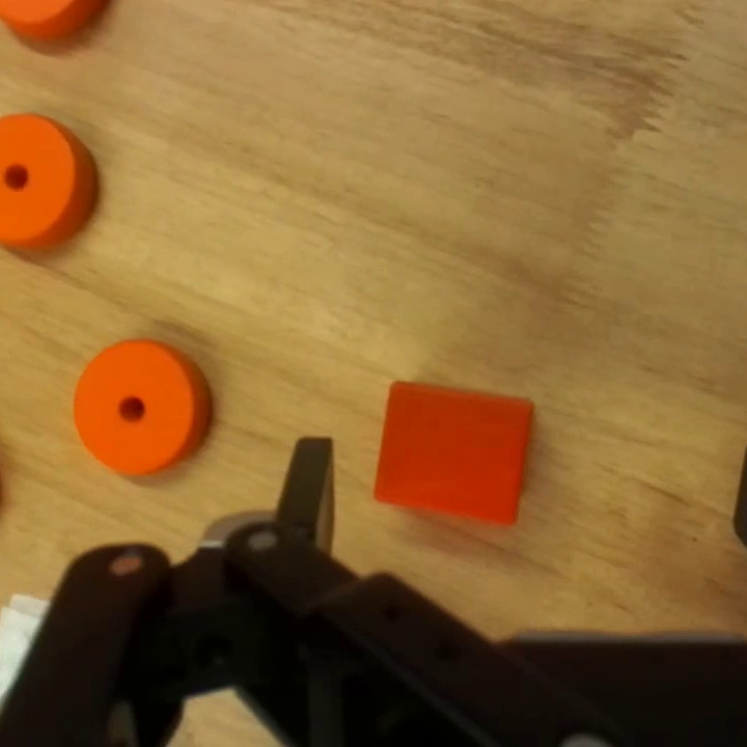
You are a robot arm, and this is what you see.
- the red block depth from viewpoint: 17.0 centimeters
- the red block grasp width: 3.2 centimeters
